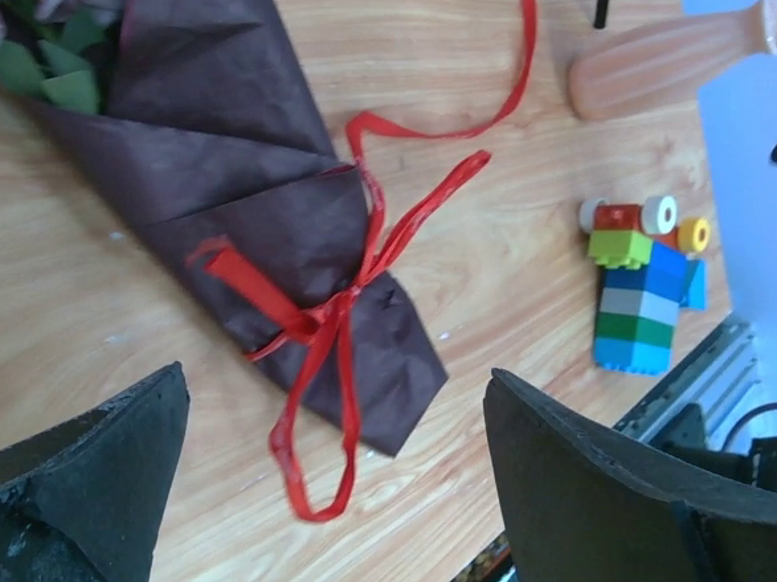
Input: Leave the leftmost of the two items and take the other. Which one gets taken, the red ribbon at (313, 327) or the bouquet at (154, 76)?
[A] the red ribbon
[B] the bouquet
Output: A
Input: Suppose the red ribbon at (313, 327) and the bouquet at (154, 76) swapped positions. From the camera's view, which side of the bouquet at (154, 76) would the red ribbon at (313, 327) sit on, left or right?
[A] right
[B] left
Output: B
